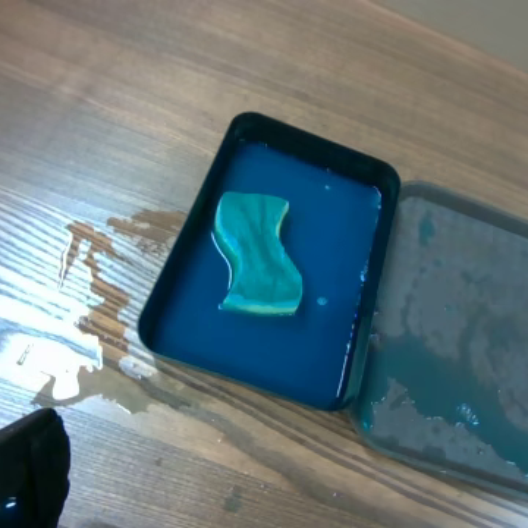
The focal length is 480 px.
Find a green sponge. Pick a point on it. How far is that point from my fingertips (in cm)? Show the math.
Where the fingertips would meet: pixel (301, 433), depth ≈ 9.5 cm
Green sponge: pixel (264, 294), depth ≈ 41.6 cm
Ahead = object depth − fingertip depth = 41.6 − 9.5 = 32.1 cm
Right of the fingertips ≈ -3.5 cm
Down from the fingertips ≈ -0.8 cm
Distance = √(ahead² + right² + down²) = √(32.1² + (-3.5)² + (-0.8)²) = 32.3 cm
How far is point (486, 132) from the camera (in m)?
0.63
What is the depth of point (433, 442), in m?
0.43
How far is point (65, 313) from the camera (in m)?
0.40
